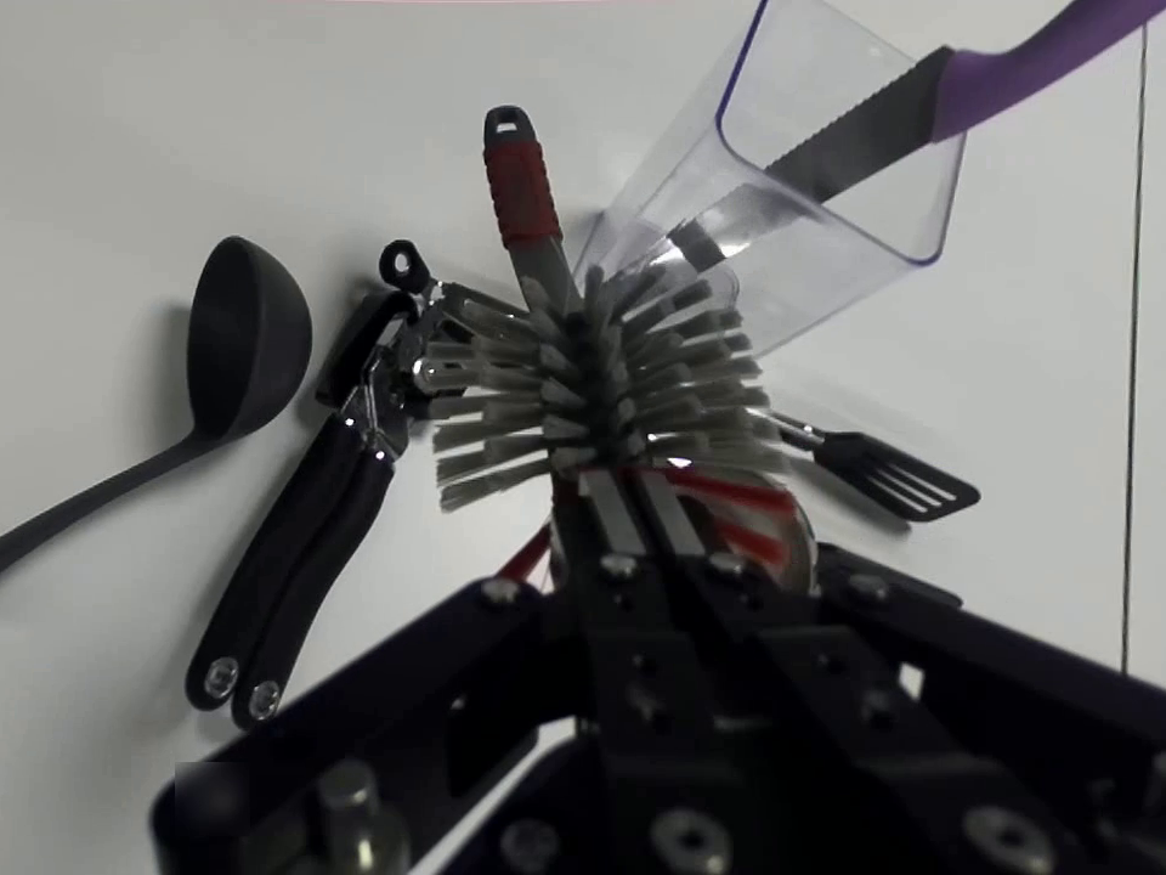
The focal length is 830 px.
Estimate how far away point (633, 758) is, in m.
0.081
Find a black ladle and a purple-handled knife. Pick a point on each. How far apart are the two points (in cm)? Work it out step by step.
Black ladle: pixel (252, 336), depth ~ 32.0 cm
Purple-handled knife: pixel (958, 86), depth ~ 34.4 cm
Gap across the image ~ 30.5 cm
Depth gap = 34.4 - 32.0 = 2.4 cm
Total distance = sqrt(gap across the image**2 + depth gap**2) = sqrt(30.5**2 + 2.4**2) = 30.6 cm
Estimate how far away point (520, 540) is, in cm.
41.4
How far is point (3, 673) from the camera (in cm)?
33.1
